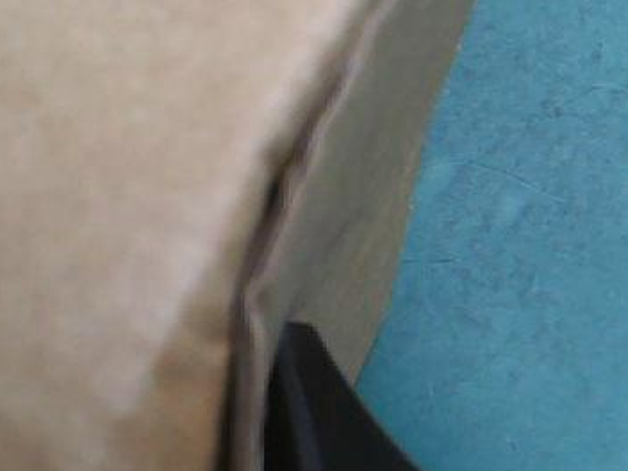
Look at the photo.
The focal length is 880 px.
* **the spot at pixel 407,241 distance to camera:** 10 inches.
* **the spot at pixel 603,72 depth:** 10 inches.
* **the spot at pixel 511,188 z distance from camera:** 10 inches.
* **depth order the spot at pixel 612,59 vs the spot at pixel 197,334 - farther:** The spot at pixel 612,59.
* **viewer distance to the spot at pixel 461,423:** 9 inches.
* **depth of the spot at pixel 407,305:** 10 inches.
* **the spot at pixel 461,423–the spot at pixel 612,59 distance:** 4 inches.
